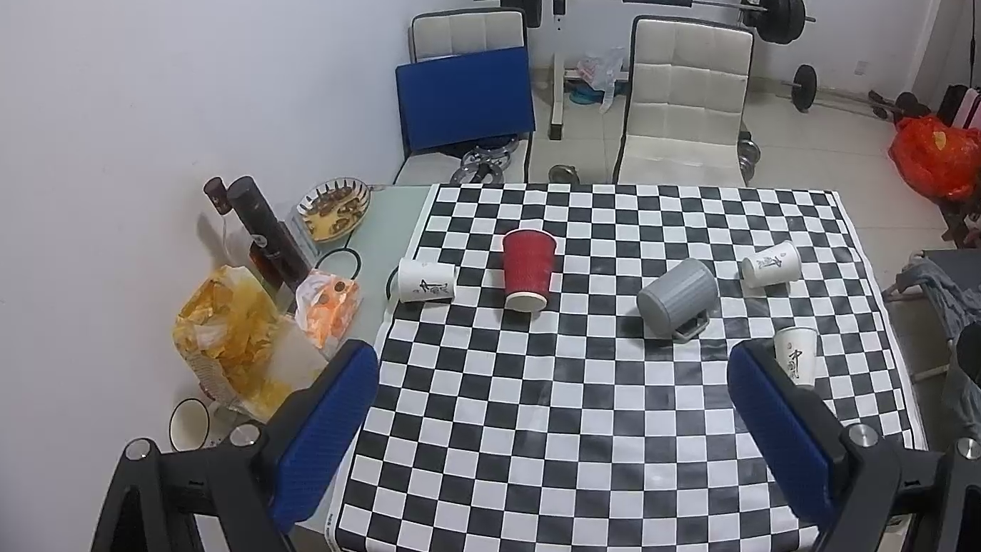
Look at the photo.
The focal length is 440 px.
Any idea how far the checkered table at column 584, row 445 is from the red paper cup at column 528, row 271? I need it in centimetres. They're about 27.4 cm apart.
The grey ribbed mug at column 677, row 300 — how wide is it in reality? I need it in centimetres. Close to 13.4 cm.
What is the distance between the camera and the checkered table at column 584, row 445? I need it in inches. Approximately 21.1 in.
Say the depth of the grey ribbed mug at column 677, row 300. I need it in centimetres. I'd say 60.7 cm.
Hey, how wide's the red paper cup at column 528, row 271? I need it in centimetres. 7.6 cm
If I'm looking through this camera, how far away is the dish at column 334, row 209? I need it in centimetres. 84.7 cm from the camera.
